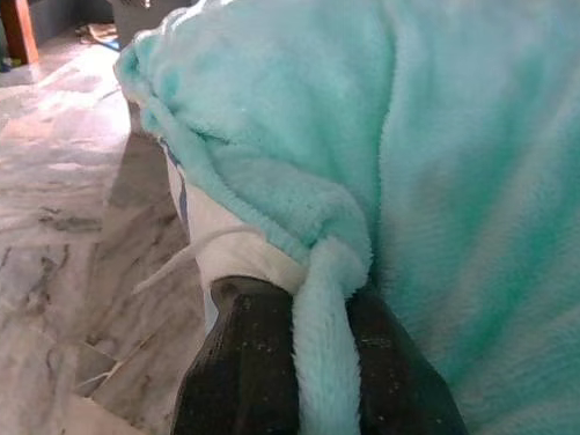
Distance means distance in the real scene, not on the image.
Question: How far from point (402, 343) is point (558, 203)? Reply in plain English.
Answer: Roughly 4.8 centimeters in a straight line.

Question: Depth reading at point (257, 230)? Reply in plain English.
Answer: 8.0 centimeters or so.

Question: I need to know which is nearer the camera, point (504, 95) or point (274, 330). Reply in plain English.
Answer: Pretty sure it's point (274, 330).

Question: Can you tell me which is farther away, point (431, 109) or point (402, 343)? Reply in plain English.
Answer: Point (431, 109) is the farther one.

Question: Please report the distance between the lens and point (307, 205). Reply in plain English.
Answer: Approximately 8.4 centimeters.

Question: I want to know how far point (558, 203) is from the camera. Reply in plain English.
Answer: The camera is 9.2 centimeters from point (558, 203).

